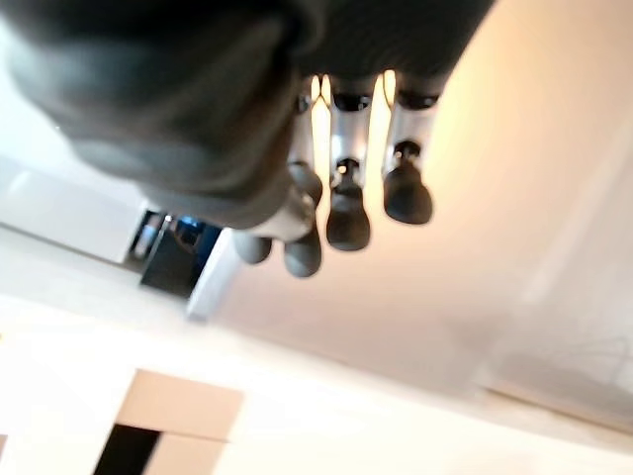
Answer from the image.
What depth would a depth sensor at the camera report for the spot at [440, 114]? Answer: approximately 17.2 centimetres
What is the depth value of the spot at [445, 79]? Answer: approximately 10.8 centimetres
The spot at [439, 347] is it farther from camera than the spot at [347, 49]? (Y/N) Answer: Y
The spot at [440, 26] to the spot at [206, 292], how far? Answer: approximately 20.7 centimetres
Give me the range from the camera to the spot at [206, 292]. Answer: approximately 23.4 centimetres
